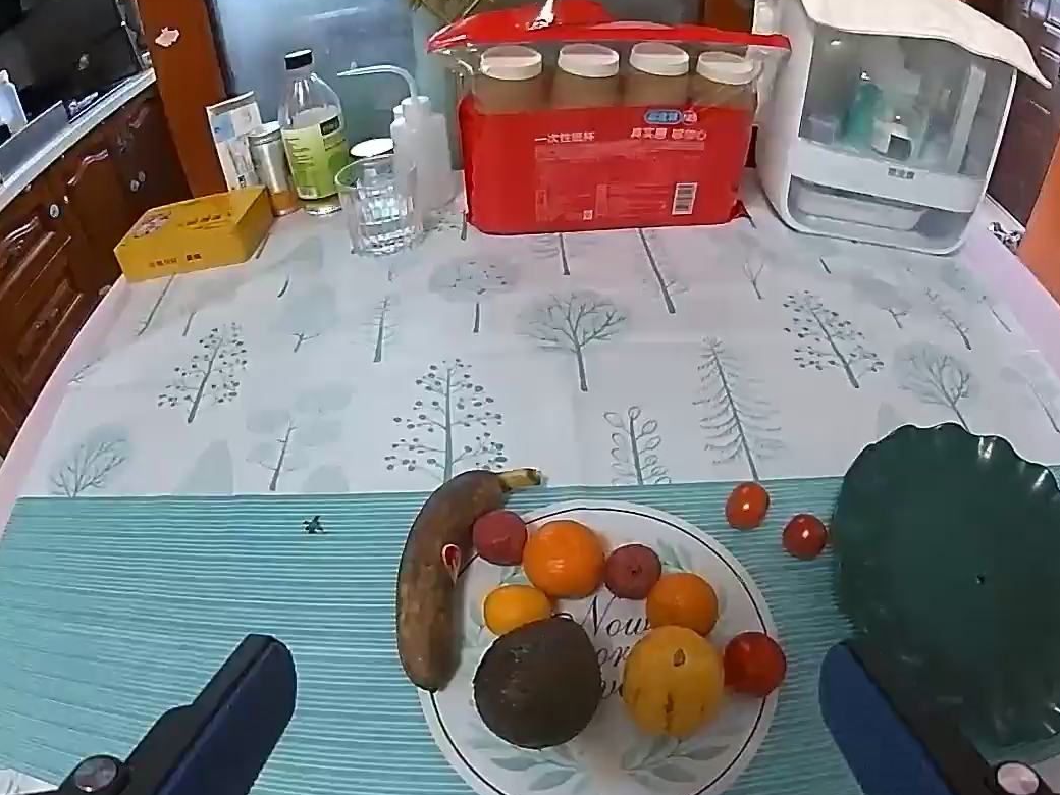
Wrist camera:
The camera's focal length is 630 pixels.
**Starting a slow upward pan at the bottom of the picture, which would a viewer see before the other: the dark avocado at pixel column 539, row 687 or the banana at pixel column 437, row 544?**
the dark avocado

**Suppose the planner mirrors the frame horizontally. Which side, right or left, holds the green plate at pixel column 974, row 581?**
left

